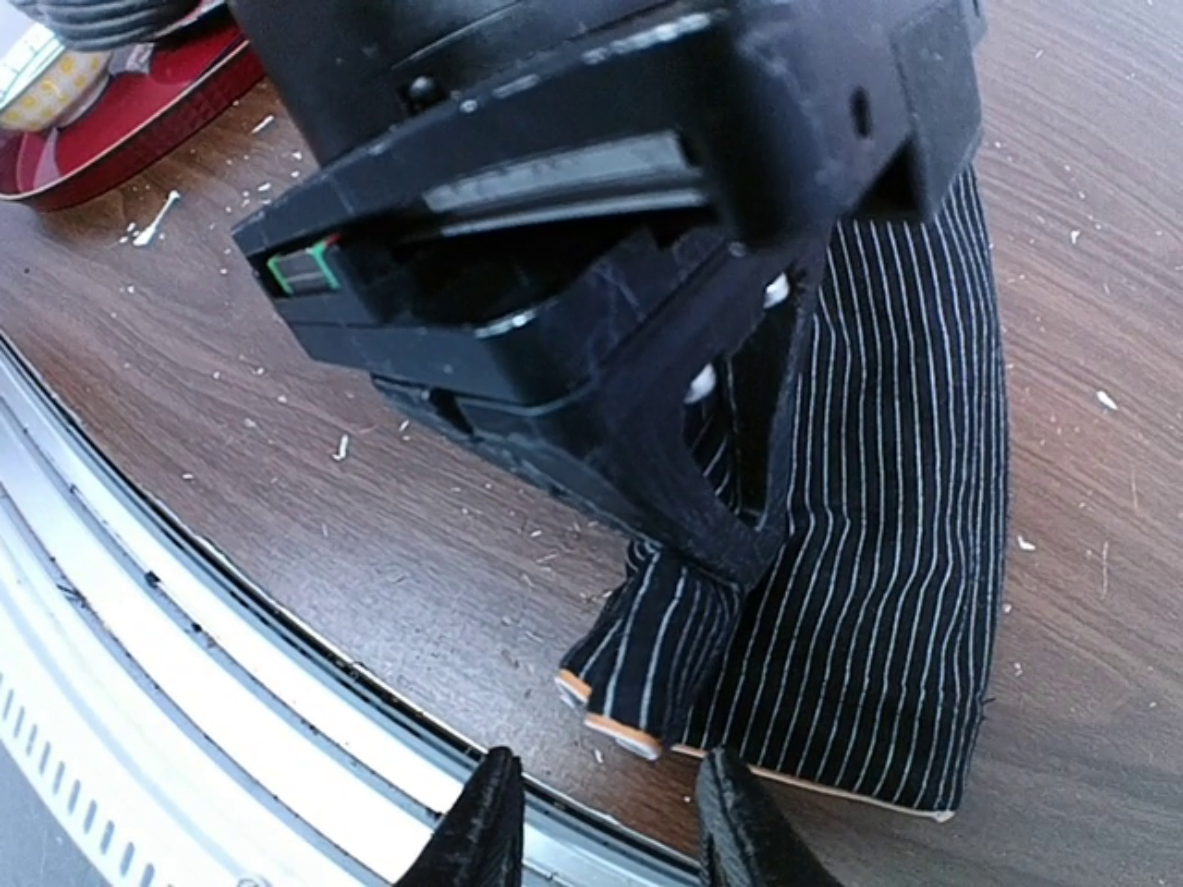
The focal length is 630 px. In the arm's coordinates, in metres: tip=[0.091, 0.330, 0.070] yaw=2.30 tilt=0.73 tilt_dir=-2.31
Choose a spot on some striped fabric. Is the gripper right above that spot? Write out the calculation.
Striped fabric: at (843, 673)
Spot straight below the gripper: (633, 725)
Error right in the image ≈ 0.055 m
Error up in the image ≈ 0.010 m
Image right, in the arm's axes = (cos(yaw), sin(yaw)) = (cos(2.30), sin(2.30)) = (-0.666, 0.746)
Image up, in the arm's axes = (-sin(yaw), cos(yaw)) = (-0.746, -0.666)
Move = error right × image right + error up × image up = 0.055 × (-0.666, 0.746) + 0.010 × (-0.746, -0.666) = (-0.044, 0.034) m
Goal = tip + move = (0.091, 0.330) + (-0.044, 0.034) = (0.047, 0.364) m
Distance to move = √((-0.044)² + 0.034²) = 0.056 m
Lined up (within 0.02 m)? 0.056 ≥ 0.02, so no
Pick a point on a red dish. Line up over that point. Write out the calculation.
Red dish: at (161, 111)
Spot straight below the gripper: (633, 725)
Error right in the image ≈ -0.211 m
Error up in the image ≈ 0.245 m
Image right, in the arm's axes = (cos(yaw), sin(yaw)) = (cos(2.30), sin(2.30)) = (-0.666, 0.746)
Image up, in the arm's axes = (-sin(yaw), cos(yaw)) = (-0.746, -0.666)
Move = error right × image right + error up × image up = -0.211 × (-0.666, 0.746) + 0.245 × (-0.746, -0.666) = (-0.042, -0.321) m
Goal = tip + move = (0.091, 0.330) + (-0.042, -0.321) = (0.049, 0.009) m
Distance to move = √((-0.042)² + (-0.321)²) = 0.324 m
Lined up to begin with (within 0.02 m)? 0.324 ≥ 0.02, so no
